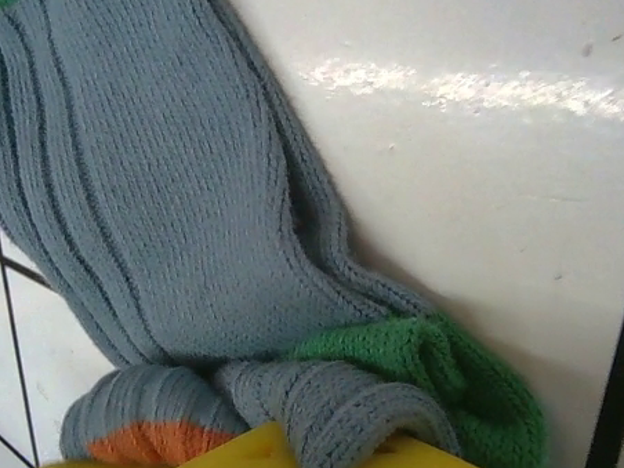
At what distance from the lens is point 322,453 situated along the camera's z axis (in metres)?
0.071

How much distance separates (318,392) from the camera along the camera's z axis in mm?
81

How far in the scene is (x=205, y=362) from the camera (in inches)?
4.67

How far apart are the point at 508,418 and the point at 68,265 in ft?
0.354

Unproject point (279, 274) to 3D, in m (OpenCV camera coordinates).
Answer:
(-0.006, 0.007, 0.101)

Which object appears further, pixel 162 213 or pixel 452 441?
pixel 162 213

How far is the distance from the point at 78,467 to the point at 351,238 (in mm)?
73

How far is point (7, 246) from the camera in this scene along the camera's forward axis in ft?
0.635

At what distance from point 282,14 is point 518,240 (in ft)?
0.185

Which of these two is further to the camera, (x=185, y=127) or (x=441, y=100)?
(x=185, y=127)

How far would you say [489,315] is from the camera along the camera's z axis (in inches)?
3.42

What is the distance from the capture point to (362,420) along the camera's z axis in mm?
74

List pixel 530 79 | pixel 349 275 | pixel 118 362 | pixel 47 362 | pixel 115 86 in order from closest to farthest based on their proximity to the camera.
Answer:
pixel 530 79 < pixel 349 275 < pixel 115 86 < pixel 118 362 < pixel 47 362

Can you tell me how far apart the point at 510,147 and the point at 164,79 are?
0.069 metres

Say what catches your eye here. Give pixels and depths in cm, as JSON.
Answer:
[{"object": "tiled worktop", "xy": [486, 218], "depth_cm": 8.3}, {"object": "blue-grey sock", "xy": [127, 177], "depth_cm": 12.0}]

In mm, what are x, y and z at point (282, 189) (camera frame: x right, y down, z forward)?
(-5, -8, 101)

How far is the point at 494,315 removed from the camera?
86mm

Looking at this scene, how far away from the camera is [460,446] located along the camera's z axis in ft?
0.291
